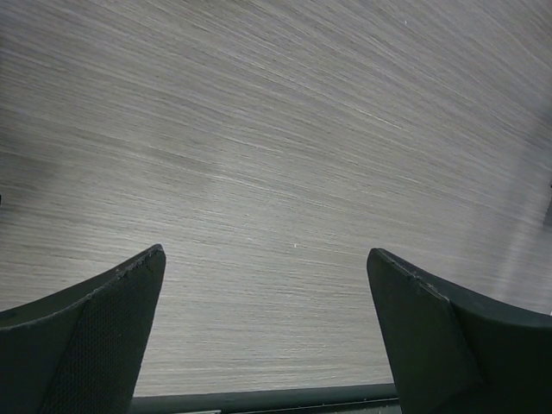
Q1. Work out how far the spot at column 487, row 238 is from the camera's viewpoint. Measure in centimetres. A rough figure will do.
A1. 51cm or so.

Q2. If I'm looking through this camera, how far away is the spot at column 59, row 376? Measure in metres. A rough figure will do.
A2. Close to 0.07m.

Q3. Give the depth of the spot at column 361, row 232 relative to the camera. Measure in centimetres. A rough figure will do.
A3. 40cm or so.

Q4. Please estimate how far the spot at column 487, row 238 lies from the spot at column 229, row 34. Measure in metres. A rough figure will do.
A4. That's roughly 0.47m.

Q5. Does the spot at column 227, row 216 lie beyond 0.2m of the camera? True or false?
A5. True

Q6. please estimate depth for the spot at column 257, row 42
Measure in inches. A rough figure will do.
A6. 12in from the camera.

